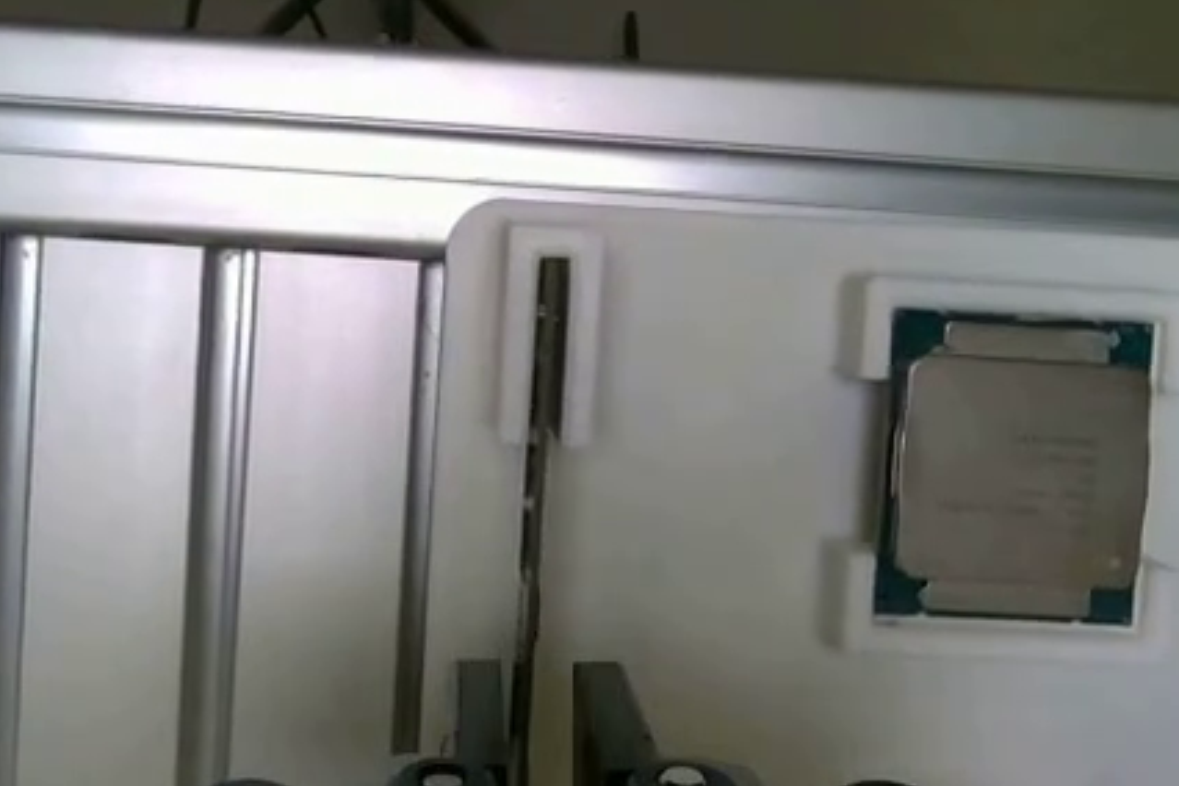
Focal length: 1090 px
Query: 3 centimetres of clearance, enough for the processor chip at [1019, 427]?
Result: No.
Query: What distance separates the processor chip at [1019, 427] from the metal rod at [15, 256]? Answer in a sentence.
Result: Taking depth into account, the processor chip at [1019, 427] and the metal rod at [15, 256] are 17.8 centimetres apart.
